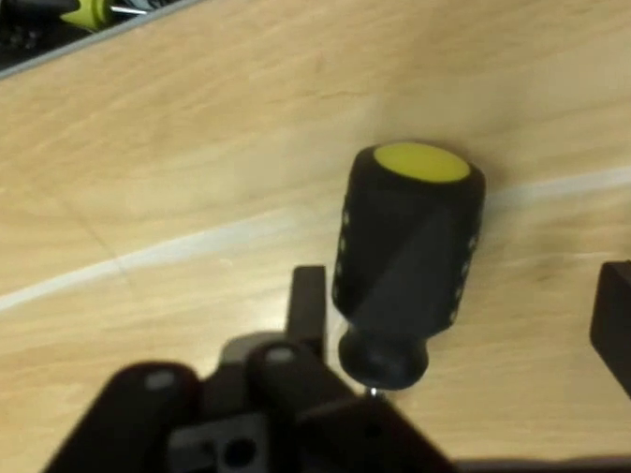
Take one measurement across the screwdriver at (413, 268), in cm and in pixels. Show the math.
Actual size ≈ 3.0 cm
Endpoints: (337, 253), (465, 279)
Size in pixels = √((465 - 337)² + (279 - 253)²) = 131 px
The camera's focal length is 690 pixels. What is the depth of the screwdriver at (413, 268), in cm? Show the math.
Distance from the camera = focal length × actual size / size in pixels = 690 × 3.0 / 131 = 15.8 cm
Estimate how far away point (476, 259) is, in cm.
17.7
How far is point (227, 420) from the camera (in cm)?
10.7
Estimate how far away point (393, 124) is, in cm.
16.3
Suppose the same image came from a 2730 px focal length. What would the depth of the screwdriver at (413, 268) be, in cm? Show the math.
Distance from the camera = focal length × actual size / size in pixels = 2730 × 3.0 / 131 = 62.5 cm
